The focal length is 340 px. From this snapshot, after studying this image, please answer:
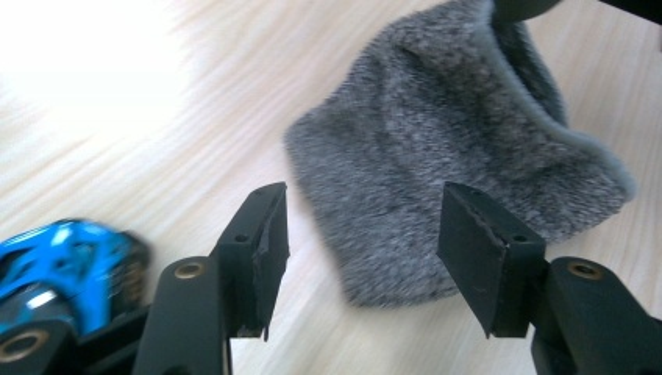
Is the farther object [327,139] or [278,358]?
[327,139]

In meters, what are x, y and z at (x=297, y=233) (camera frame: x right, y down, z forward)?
(-0.018, 0.024, 0.178)

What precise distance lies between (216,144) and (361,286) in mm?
116

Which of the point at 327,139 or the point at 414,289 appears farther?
the point at 327,139

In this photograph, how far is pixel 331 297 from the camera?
0.163m

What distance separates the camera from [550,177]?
0.172m

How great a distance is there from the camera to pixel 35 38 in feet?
0.748

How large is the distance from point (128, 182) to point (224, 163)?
0.051 meters

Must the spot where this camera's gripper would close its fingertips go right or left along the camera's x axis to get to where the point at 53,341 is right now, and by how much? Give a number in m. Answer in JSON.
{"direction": "left", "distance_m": 0.054}

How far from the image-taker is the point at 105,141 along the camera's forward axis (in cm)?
19.5

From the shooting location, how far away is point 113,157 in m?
0.190

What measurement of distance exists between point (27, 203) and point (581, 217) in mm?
282

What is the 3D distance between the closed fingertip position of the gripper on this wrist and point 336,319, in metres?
0.071

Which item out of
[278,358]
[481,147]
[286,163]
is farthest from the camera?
[286,163]

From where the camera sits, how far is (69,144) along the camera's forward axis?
191mm

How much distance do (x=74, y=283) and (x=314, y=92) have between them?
165mm

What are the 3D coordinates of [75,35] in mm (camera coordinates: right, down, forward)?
(-177, -106, 233)

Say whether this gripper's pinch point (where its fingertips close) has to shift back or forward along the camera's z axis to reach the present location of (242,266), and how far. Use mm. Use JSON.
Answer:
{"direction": "back", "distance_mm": 42}

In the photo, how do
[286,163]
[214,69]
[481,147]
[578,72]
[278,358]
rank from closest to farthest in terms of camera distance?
[278,358] < [481,147] < [286,163] < [214,69] < [578,72]

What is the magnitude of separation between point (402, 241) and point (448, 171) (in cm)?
4.5

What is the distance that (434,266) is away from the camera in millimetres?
167

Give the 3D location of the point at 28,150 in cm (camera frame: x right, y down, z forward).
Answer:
(-16.8, -2.1, 18.7)

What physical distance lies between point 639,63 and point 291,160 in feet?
0.978

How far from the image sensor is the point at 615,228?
198mm

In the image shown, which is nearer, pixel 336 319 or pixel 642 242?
pixel 336 319

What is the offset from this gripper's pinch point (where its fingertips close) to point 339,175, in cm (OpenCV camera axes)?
(-0.5, -1.4, 7.6)

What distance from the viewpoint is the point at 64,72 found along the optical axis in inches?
8.50
